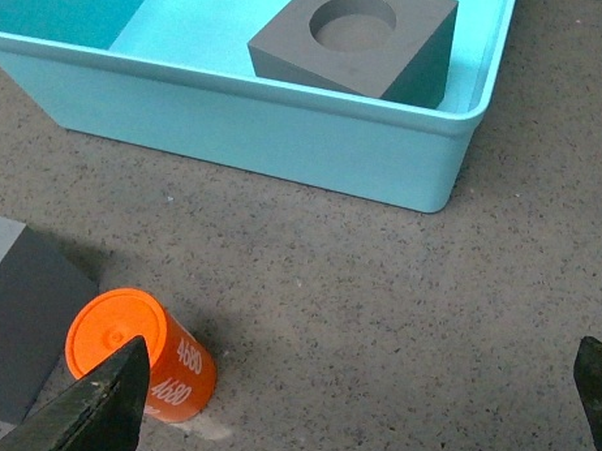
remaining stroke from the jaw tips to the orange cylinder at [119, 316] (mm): 102
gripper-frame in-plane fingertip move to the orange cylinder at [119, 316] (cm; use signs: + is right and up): (-9.1, -7.4)
